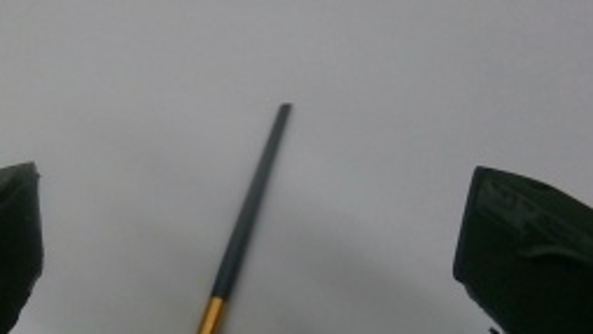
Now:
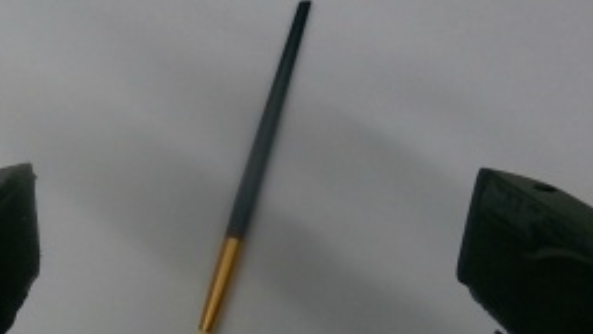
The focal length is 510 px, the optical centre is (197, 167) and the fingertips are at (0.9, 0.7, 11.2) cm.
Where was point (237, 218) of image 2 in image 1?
[222, 281]
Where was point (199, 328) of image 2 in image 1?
out of view
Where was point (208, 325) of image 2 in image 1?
out of view
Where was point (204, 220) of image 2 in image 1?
[189, 280]
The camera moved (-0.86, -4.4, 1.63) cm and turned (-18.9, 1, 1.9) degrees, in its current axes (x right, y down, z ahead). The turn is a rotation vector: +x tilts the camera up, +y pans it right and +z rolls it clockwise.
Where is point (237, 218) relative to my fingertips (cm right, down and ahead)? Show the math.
Same point in image 1: (222, 281)
Lens distortion: small
With the camera's turn undone = (222, 281) rotated by (18.9, -1, -1.9) degrees = (214, 110)
Shift in y = 110 - 218 = -108 px
Pixels from centre = 110 - 167 = -57 px
Depth = (focal length * move down - pixels from centre * move ahead) / shift = (510 * (-4.4) - (-57) * 1.63) / (-108) = (-2244 - (-92.91)) / (-108) = -2151.09 / (-108) = 19.9 cm
Right of the camera = (x - centre x) * depth / focal length = (237 - 197) * 19.9 / 510 = 1.6 cm
Down from the camera = (y - centre y) * depth / focal length = (218 - 167) * 19.9 / 510 = 2.0 cm
Offset = (right, down, depth) - fingertips = (1.6, 2.0, 19.9) - (0.9, 0.7, 11.2) = (0.7, 1.3, 8.7) cm
Would closing now pinch that exact spot? no
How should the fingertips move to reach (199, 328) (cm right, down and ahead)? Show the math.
Same point in image 1: out of view, so can't triangulate
Depth by eye: about 18.5 cm
Right of the camera = (x - centre x) * depth / focal length = (199 - 197) * 18.5 / 510 = 0.1 cm
Down from the camera = (y - centre y) * depth / focal length = (328 - 167) * 18.5 / 510 = 5.8 cm
Offset = (right, down, depth) - fingertips = (0.1, 5.8, 18.5) - (0.9, 0.7, 11.2) = (-0.8, 5.1, 7.3) cm
Would closing now pinch that exact spot? no
